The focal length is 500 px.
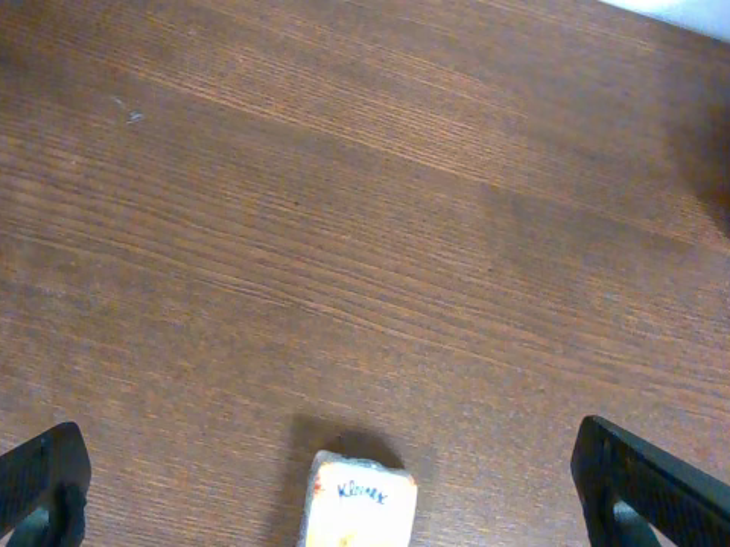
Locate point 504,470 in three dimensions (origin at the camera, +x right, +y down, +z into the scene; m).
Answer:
(0.078, 0.111, 0.283)

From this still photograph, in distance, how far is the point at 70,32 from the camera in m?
0.28

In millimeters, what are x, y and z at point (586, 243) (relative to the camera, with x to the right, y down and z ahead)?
(135, -18, 311)

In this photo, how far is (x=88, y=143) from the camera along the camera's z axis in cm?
26.7

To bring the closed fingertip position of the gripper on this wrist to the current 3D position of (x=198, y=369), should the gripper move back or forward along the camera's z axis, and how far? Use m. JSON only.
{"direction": "forward", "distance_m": 0.166}

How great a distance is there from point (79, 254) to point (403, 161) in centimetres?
19.1

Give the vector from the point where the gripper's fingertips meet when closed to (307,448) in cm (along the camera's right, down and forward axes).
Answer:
(-2.4, 6.1, 17.0)

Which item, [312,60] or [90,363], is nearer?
[90,363]

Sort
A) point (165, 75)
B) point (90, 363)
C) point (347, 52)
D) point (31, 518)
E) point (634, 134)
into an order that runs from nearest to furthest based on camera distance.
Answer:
point (31, 518)
point (90, 363)
point (165, 75)
point (347, 52)
point (634, 134)

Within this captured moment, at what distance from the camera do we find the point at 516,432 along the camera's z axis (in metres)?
0.29

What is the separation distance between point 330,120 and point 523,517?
253 millimetres

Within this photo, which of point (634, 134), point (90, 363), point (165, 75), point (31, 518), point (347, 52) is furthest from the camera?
point (634, 134)

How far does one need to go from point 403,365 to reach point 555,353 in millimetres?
92

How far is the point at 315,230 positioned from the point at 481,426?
0.15m

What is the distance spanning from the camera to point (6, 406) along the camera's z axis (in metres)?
0.24

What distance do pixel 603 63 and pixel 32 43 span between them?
1.157 feet

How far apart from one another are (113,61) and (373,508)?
0.28 m

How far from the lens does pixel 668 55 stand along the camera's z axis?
1.122 feet

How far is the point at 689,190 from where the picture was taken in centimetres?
33.0

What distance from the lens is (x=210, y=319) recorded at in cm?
26.6

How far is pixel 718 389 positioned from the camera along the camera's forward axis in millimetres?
313

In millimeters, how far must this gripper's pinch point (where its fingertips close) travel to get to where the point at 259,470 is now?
186

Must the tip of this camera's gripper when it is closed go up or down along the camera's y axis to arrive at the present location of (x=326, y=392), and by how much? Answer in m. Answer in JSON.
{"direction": "down", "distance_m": 0.032}

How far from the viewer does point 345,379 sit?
0.899 feet

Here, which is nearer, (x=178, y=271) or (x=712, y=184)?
(x=178, y=271)

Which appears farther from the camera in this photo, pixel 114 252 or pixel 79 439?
pixel 114 252

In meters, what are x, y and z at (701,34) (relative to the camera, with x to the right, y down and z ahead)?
(0.230, -0.164, 0.349)
